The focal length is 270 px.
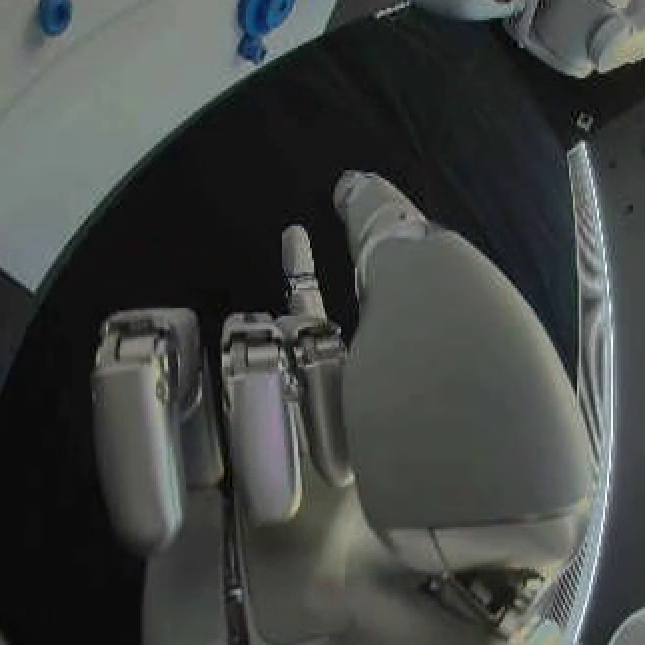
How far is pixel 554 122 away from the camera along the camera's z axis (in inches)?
67.27

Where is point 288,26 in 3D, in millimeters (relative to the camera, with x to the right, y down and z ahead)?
(-48, -251, 223)

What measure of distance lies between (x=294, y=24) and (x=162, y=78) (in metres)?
0.17

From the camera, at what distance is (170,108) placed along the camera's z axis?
0.18 meters

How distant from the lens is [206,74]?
0.19m

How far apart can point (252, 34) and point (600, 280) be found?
2025 millimetres

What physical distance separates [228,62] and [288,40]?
0.318 feet

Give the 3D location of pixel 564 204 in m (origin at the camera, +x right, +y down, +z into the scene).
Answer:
(1.787, -0.680, 1.405)

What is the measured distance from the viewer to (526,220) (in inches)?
43.26

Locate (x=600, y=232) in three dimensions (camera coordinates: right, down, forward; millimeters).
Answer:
(1919, -463, 1187)

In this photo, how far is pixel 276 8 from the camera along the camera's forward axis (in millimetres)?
161

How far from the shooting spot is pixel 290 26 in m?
0.23

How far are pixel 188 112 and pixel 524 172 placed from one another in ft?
5.65

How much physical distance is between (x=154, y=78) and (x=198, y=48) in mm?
41

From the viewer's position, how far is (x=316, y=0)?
21.9 centimetres

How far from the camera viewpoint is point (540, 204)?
121.3 centimetres

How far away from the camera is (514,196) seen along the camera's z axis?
1.09 metres
